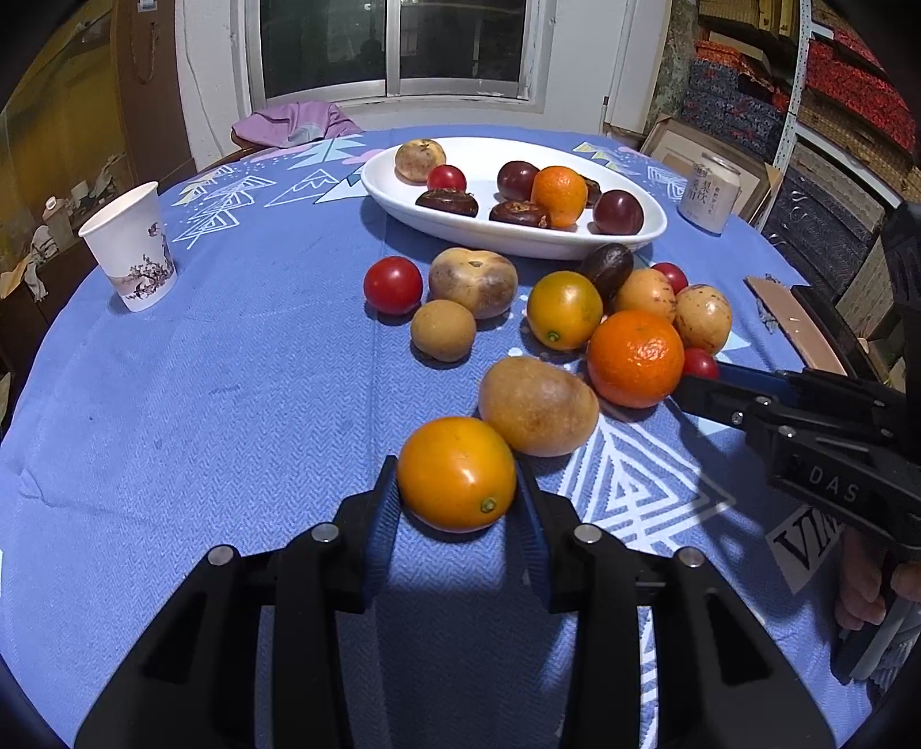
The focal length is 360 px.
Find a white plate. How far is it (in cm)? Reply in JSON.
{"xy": [478, 157], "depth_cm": 32.7}
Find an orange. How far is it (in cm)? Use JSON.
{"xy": [455, 466], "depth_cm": 9.6}
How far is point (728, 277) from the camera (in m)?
0.248
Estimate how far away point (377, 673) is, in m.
0.081
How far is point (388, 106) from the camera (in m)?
1.009
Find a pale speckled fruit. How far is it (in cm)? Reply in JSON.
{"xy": [701, 310], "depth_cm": 15.1}
